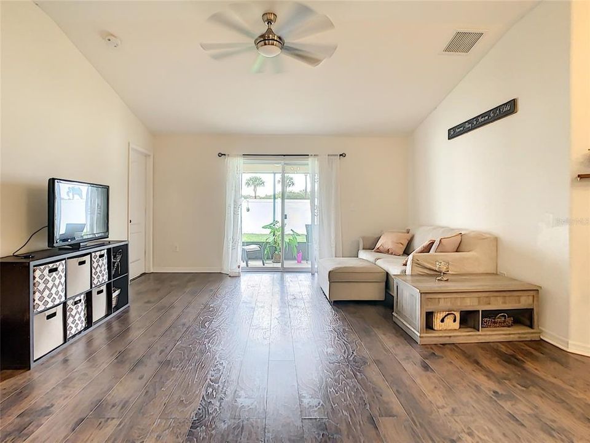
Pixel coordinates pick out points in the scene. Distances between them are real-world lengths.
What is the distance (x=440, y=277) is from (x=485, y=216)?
3.49 feet

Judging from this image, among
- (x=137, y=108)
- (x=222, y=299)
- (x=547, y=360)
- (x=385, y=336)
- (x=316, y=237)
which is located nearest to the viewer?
(x=547, y=360)

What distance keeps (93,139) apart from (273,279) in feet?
10.1

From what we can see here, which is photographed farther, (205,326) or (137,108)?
(137,108)

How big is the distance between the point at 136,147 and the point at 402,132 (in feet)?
13.9

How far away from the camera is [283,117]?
525cm

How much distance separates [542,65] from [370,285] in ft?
8.54

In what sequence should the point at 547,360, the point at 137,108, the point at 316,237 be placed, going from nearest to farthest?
1. the point at 547,360
2. the point at 137,108
3. the point at 316,237

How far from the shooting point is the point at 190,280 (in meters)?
5.31

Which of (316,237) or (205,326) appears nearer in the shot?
(205,326)

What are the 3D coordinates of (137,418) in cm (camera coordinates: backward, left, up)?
(-179, 80, -100)

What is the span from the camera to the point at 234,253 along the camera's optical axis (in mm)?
5802

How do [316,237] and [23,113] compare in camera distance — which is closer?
[23,113]

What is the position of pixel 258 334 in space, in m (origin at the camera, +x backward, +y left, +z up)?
(-3.02, 0.32, -0.97)

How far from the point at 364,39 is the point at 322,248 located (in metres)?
3.27

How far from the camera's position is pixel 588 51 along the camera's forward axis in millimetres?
2631

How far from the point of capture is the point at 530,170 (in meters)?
3.07

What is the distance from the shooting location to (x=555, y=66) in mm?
2766

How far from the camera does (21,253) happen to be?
285 cm

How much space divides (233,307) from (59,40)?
3.12m

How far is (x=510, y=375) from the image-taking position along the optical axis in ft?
7.44

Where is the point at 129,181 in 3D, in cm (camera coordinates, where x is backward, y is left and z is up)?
(-506, 239, 57)

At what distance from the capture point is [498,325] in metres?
2.99
